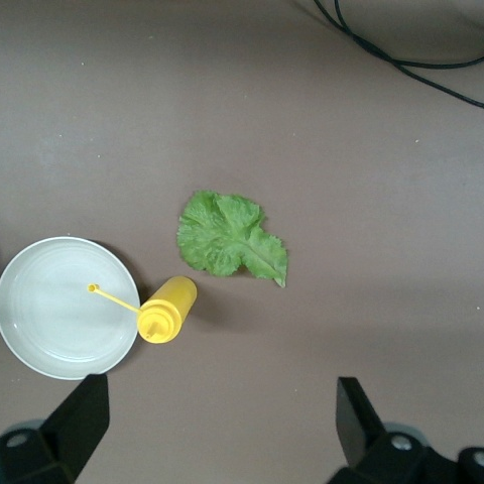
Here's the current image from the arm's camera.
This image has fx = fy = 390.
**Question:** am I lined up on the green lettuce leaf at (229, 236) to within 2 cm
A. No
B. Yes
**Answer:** A

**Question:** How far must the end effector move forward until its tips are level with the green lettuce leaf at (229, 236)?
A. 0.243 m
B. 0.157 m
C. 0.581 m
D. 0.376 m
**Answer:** D

